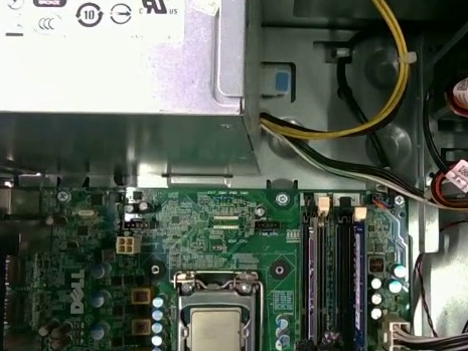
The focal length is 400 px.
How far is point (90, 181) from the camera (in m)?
0.25
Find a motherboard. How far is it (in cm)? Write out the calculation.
Position in the image: (164, 296)
Opposite edges: (19, 312), (408, 312)
Size in pixels = 408 − 19 = 389 px
Physical size ≈ 23.4 cm
Depth = focal length × physical size ÷ size in pixels = 400 × 23.4 ÷ 389 = 24.1 cm
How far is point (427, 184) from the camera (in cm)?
25.5
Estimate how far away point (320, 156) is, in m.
0.24
